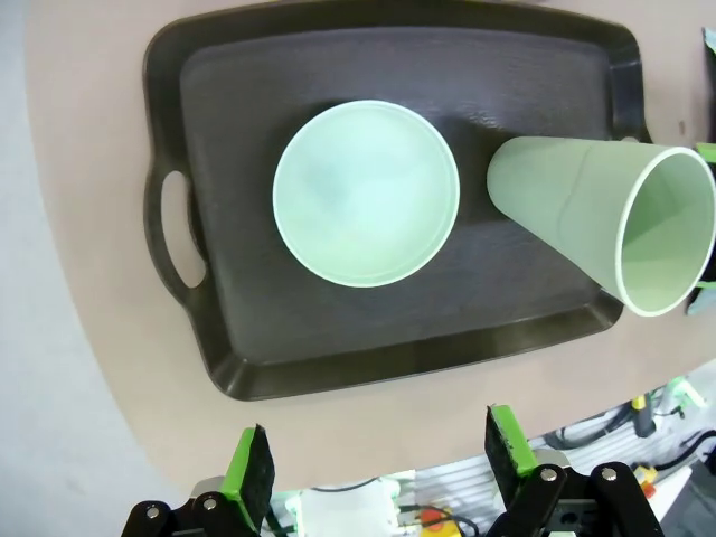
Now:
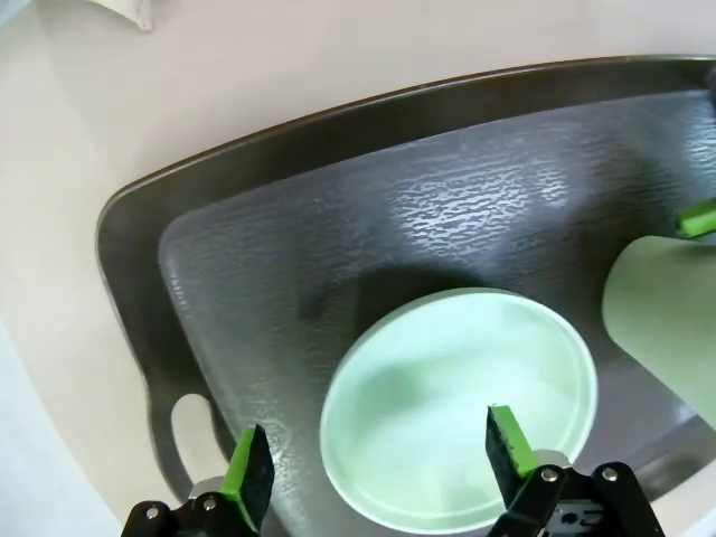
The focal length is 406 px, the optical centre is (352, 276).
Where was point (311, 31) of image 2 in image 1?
out of view
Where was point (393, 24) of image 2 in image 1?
out of view
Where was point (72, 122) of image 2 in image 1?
out of view
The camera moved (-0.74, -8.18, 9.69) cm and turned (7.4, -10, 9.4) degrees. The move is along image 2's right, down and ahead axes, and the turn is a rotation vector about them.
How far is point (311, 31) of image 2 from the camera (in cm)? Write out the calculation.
In image 1: out of view, so can't triangulate
Depth: about 17.0 cm
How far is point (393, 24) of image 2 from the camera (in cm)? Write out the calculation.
In image 1: out of view, so can't triangulate
Depth: about 17.2 cm
